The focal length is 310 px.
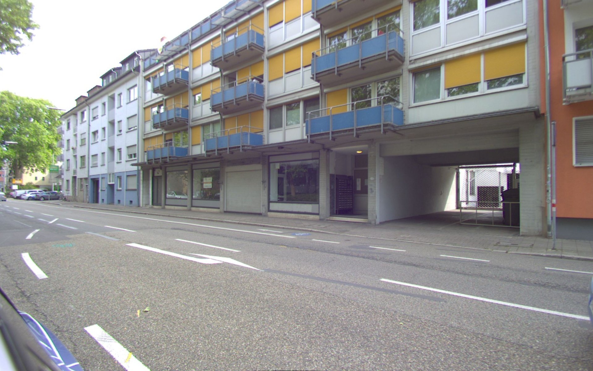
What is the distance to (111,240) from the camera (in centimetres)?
939

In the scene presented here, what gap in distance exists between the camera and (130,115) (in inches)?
1173

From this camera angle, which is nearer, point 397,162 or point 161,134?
point 397,162

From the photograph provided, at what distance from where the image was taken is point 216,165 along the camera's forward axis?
20568 millimetres

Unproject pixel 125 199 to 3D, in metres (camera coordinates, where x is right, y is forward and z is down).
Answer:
(-16.41, 30.33, 1.43)

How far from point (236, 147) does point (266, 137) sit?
5.82 ft

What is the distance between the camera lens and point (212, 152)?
18.3 m

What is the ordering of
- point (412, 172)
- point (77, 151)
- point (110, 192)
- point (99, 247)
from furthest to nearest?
point (77, 151) > point (110, 192) > point (412, 172) > point (99, 247)

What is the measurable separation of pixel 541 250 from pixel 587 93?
414 centimetres

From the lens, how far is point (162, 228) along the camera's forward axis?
12878 mm

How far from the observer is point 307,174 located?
2651cm

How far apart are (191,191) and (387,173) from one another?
14484 millimetres

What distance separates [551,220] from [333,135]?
7517mm

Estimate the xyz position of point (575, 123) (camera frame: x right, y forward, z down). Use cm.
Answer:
(806, 875, -169)

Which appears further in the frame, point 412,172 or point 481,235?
point 412,172

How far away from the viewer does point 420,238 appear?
32.7 feet

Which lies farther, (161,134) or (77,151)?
(77,151)

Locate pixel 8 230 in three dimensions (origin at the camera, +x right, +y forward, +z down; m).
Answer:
(-11.27, 12.27, 1.77)

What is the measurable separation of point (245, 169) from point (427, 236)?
37.5 feet

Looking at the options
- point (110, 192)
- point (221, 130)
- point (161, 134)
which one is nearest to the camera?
point (221, 130)

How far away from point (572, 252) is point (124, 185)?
32.8 metres

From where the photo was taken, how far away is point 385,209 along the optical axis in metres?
13.7

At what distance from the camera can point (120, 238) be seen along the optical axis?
9713 millimetres
